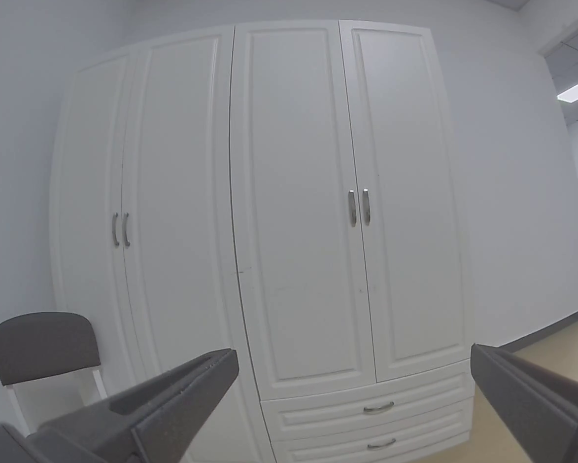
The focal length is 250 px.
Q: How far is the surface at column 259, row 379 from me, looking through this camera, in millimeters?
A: 788 millimeters
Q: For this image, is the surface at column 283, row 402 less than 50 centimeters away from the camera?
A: no
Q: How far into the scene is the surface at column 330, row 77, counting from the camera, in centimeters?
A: 79.7 centimeters
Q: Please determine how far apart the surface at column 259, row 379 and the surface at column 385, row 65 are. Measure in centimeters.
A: 118.2 centimeters
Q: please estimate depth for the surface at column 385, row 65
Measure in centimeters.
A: 78.6 centimeters
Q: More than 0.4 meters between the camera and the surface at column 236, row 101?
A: yes
